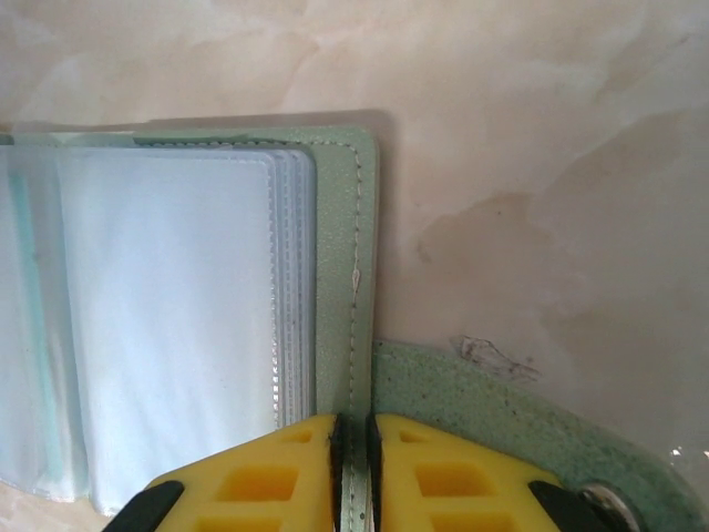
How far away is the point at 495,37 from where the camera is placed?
0.072 meters

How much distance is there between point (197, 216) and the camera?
92 millimetres

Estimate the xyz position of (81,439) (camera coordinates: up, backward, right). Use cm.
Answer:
(-4.7, -12.1, -7.7)

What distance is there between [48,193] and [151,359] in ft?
0.161

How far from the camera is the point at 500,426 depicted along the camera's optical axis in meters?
0.080

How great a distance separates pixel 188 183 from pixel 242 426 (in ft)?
0.180

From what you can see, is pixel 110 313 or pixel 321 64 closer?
pixel 321 64

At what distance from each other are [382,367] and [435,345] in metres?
0.011

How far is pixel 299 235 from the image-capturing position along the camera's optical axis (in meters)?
0.086

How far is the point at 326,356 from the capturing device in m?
0.089

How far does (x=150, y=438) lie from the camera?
4.31 inches

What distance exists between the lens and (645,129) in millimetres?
67

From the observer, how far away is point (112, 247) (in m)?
0.102

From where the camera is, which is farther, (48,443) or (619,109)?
(48,443)

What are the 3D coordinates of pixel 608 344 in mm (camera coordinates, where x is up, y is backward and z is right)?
(-13, -74, 43)

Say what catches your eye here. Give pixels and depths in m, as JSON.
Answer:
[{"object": "card holder", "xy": [332, 223], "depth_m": 0.084}]

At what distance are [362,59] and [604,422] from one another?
0.259 ft

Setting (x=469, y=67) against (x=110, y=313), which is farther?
(x=110, y=313)
